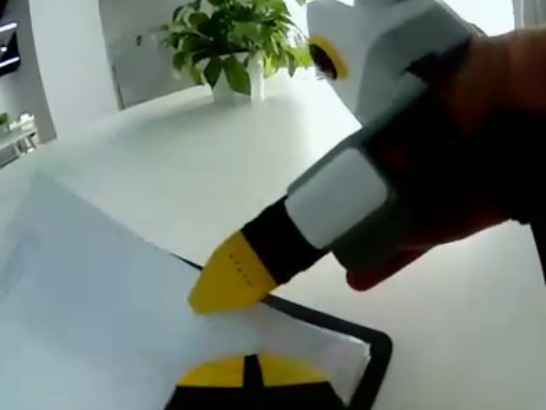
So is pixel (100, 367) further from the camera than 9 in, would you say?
No
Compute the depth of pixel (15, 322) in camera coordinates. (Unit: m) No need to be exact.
0.12
